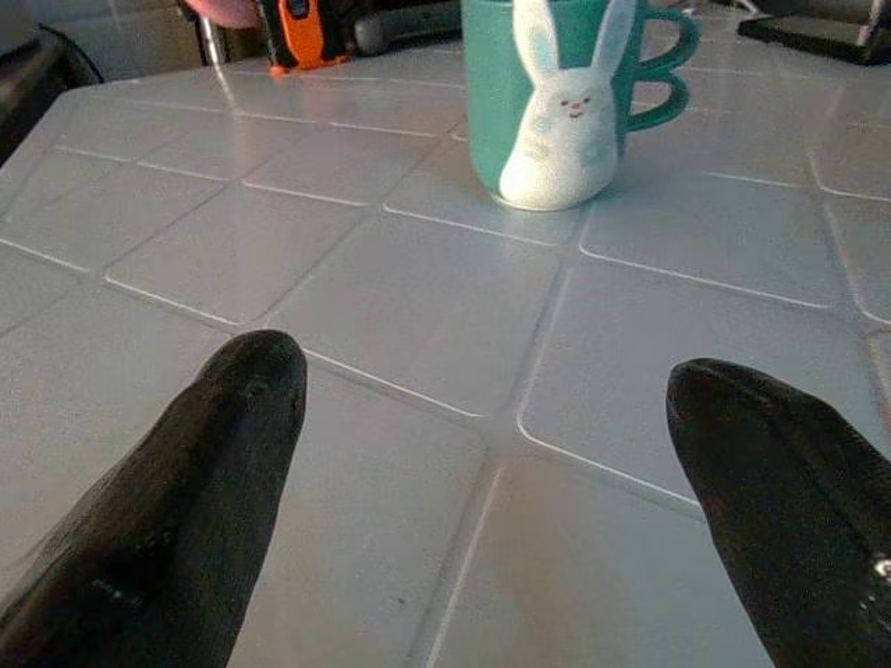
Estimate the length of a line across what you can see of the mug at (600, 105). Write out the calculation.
Actual span ≈ 10.5 cm
Endpoints: (468, 105), (685, 105)
Apparent span = 685 - 468 = 217 px
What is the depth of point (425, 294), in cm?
22.7
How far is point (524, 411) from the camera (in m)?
0.17
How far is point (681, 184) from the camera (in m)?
0.29
